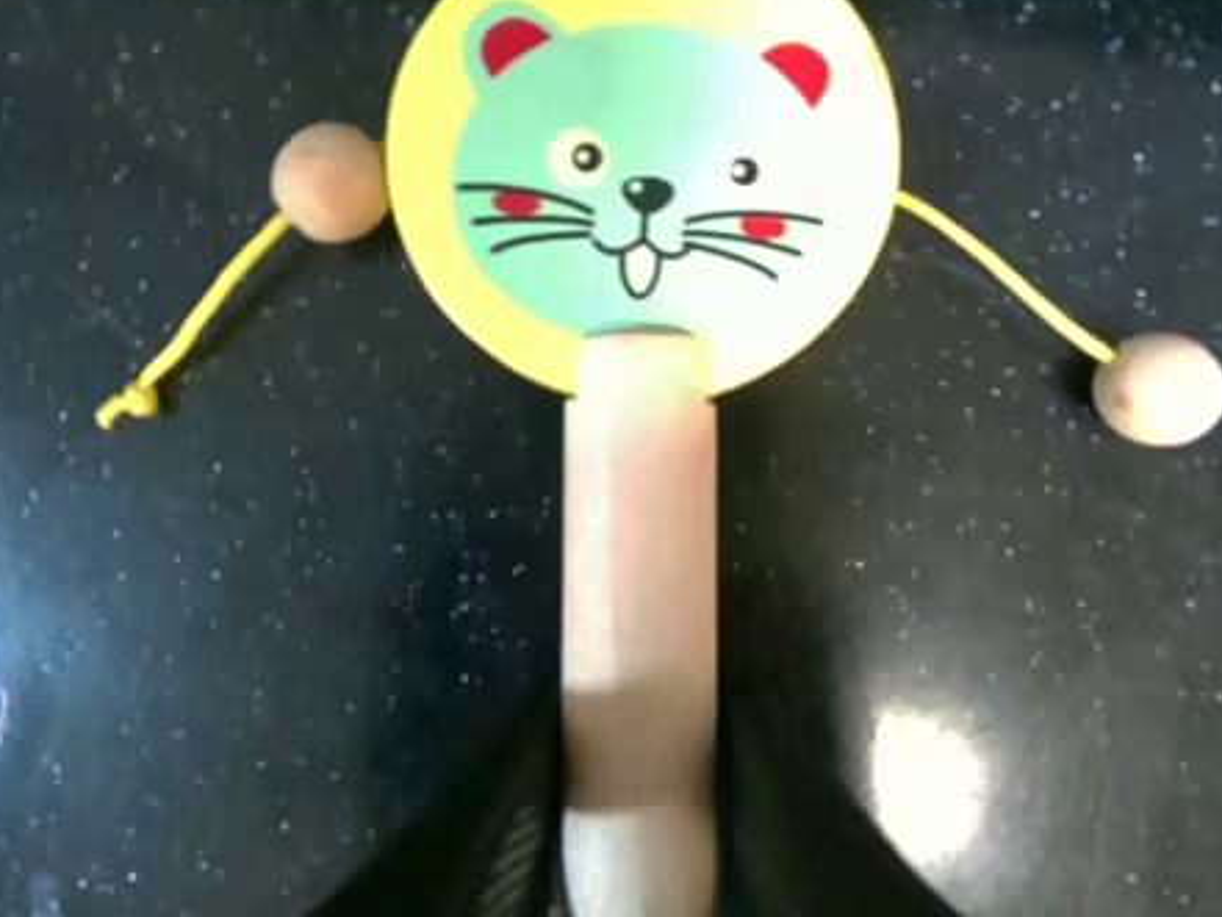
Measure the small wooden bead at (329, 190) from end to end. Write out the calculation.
True size ~ 1.1 cm
Opposite edges: (329, 123), (329, 242)
Size in the image = 242 - 123 = 119 px
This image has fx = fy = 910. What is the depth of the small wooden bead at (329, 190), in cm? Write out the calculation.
Distance = focal length * true size / size in the image = 910 * 1.1 / 119 = 8.4 cm
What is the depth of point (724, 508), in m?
0.10
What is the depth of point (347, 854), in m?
0.10
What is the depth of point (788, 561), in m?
0.10
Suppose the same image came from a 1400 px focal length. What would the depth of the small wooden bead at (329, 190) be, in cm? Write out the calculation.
Distance = focal length * true size / size in the image = 1400 * 1.1 / 119 = 12.9 cm
